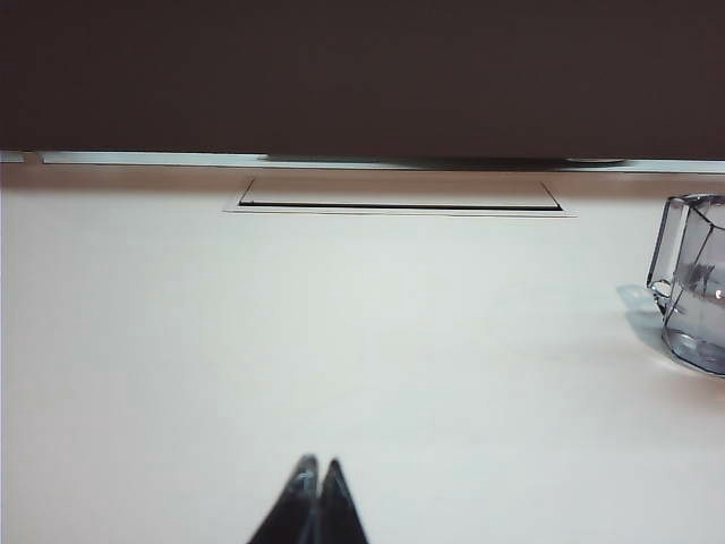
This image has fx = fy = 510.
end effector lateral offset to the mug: 8.6 inches to the right
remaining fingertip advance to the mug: 9.1 inches
